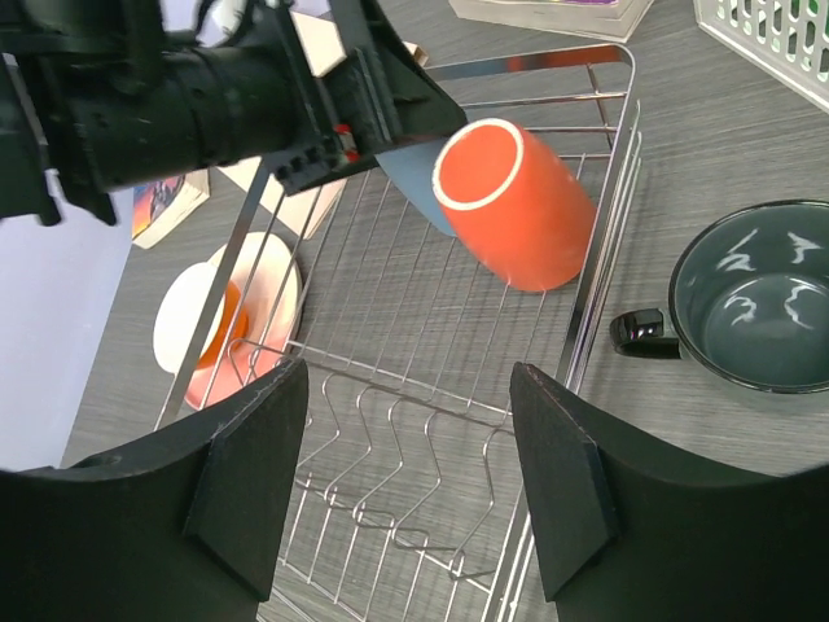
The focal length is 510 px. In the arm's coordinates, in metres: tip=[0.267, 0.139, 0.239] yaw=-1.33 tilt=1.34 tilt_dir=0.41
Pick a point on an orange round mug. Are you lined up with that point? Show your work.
Orange round mug: pixel (513, 201)
Where the gripper would land if lowered straight down: (610, 456)
Gap right in the image ≈ -0.003 m
Gap up in the image ≈ 0.121 m
Image right, in the arm's axes = (cos(yaw), sin(yaw)) = (cos(-1.33), sin(-1.33)) = (0.238, -0.971)
Image up, in the arm's axes = (-sin(yaw), cos(yaw)) = (0.971, 0.238)
Move = gap right · image right + gap up · image up = -0.003 · (0.238, -0.971) + 0.121 · (0.971, 0.238) = (0.117, 0.032) m
Target = tip + move = (0.267, 0.139) + (0.117, 0.032) = (0.384, 0.171) m
Length of the move = √(0.117² + 0.032²) = 0.121 m
Lined up (within 0.02 m)? 0.121 ≥ 0.02, so no
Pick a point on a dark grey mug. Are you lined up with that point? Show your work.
Dark grey mug: pixel (746, 314)
Where the gripper would land if lowered straight down: (610, 456)
Gap right in the image ≈ 0.090 m
Gap up in the image ≈ 0.073 m
Image right, in the arm's axes = (cos(yaw), sin(yaw)) = (cos(-1.33), sin(-1.33)) = (0.238, -0.971)
Image up, in the arm's axes = (-sin(yaw), cos(yaw)) = (0.971, 0.238)
Move = gap right · image right + gap up · image up = 0.090 · (0.238, -0.971) + 0.073 · (0.971, 0.238) = (0.092, -0.070) m
Target = tip + move = (0.267, 0.139) + (0.092, -0.070) = (0.359, 0.069) m
Length of the move = √(0.092² + (-0.070)²) = 0.116 m
Lined up (within 0.02 m)? 0.116 ≥ 0.02, so no
